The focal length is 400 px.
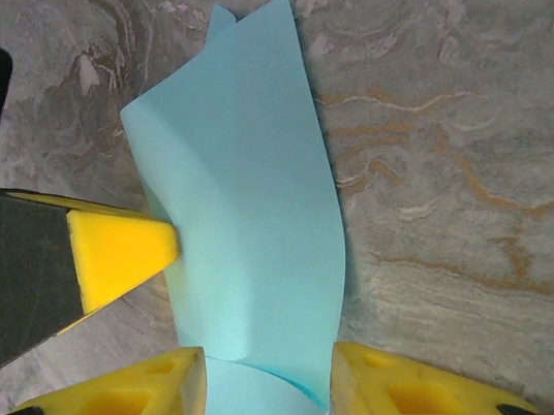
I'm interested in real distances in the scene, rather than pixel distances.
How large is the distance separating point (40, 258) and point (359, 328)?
10.3cm

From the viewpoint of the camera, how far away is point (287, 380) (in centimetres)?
12.6

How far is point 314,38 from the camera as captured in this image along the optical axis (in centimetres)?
9.8

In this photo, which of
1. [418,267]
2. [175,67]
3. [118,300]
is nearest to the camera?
[418,267]

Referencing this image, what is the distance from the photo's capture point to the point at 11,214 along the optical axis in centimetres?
12.9

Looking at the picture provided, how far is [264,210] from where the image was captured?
120 millimetres

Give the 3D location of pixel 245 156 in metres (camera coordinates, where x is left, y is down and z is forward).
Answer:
(0.010, -0.015, 0.122)

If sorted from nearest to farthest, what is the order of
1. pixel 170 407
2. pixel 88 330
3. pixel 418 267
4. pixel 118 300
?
1. pixel 170 407
2. pixel 418 267
3. pixel 118 300
4. pixel 88 330

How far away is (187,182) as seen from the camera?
14.5cm

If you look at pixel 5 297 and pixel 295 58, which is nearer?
pixel 295 58

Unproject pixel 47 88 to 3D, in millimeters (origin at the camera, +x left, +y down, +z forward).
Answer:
(136, -71, 234)

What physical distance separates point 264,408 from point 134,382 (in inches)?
3.00

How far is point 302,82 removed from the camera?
0.336 feet

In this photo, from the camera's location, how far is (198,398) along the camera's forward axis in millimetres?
85

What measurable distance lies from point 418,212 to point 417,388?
3.6cm

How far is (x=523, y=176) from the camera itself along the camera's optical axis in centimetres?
7.3

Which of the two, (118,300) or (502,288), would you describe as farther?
(118,300)

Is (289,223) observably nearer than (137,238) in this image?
Yes

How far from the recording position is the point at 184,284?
0.525ft

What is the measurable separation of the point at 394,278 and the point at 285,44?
0.06m

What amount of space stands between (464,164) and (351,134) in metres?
0.03

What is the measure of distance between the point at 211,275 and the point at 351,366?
0.08m

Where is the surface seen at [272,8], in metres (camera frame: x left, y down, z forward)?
(0.001, -0.052, 0.105)
